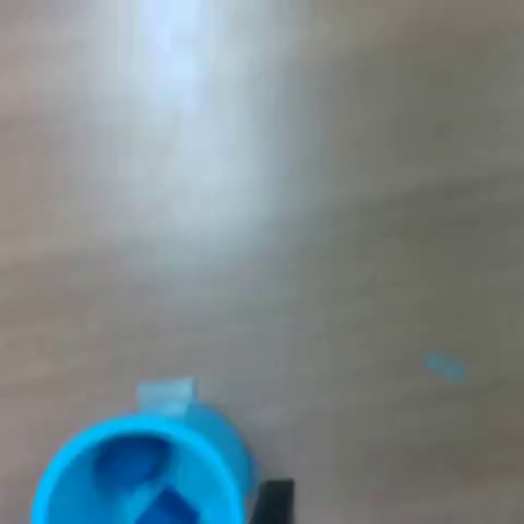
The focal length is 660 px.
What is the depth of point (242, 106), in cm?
37.6
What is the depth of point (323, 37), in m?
0.375
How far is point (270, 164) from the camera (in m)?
0.378
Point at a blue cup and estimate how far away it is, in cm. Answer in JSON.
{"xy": [143, 480], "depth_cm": 37.8}
